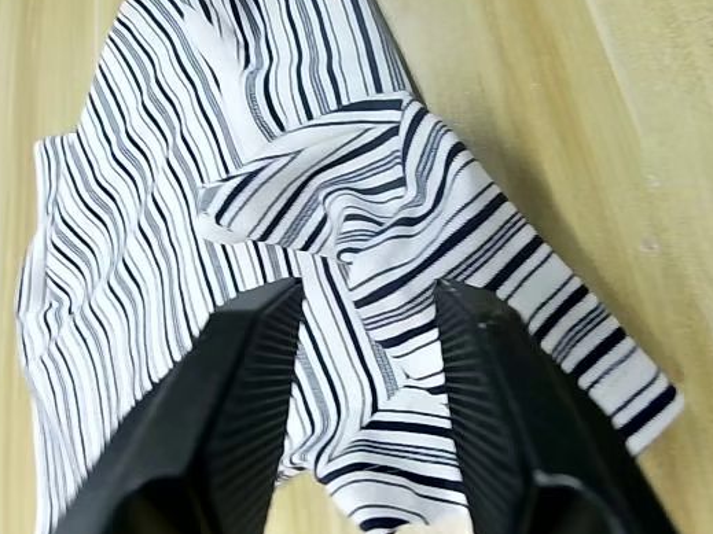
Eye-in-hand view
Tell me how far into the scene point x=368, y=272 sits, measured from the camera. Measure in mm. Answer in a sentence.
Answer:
In this image, the depth of point x=368, y=272 is roughly 157 millimetres.
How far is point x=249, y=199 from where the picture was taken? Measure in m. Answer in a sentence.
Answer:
From where the picture was taken, point x=249, y=199 is about 0.183 metres away.
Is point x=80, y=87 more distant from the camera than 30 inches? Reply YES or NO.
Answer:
NO
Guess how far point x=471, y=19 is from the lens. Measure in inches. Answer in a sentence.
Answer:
From where the picture was taken, point x=471, y=19 is about 6.8 inches away.
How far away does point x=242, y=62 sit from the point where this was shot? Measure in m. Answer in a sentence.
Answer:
Relative to the camera, point x=242, y=62 sits at a depth of 0.234 metres.
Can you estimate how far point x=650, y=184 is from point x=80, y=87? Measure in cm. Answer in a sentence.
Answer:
From point x=80, y=87 to point x=650, y=184 it is 40.1 centimetres.
